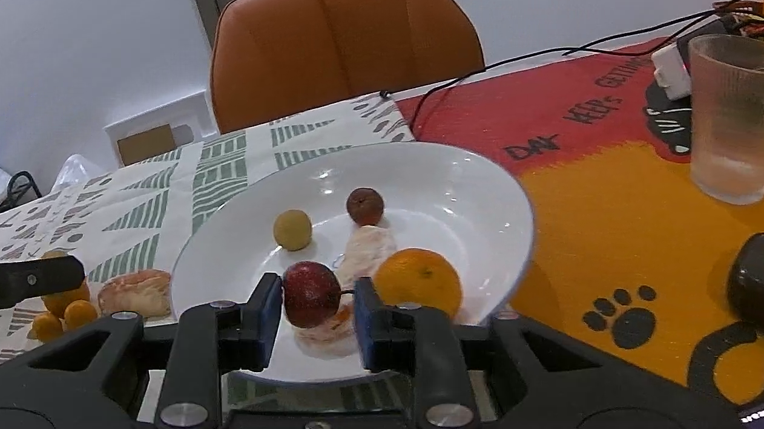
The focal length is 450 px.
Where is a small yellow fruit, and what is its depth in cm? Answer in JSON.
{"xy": [292, 229], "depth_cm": 29.1}
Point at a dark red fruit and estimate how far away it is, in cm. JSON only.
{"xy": [309, 291], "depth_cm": 12.6}
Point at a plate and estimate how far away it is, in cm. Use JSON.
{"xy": [480, 170], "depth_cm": 26.5}
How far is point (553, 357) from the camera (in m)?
0.073
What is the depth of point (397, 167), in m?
0.311
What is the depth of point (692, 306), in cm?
16.7
